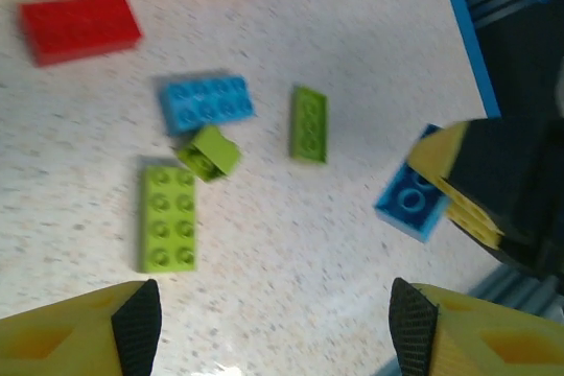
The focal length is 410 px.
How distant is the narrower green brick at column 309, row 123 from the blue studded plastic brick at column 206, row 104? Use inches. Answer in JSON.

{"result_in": 4.1}

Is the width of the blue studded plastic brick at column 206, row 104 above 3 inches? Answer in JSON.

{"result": false}

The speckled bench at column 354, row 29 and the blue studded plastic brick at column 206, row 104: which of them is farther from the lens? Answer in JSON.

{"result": "speckled bench"}

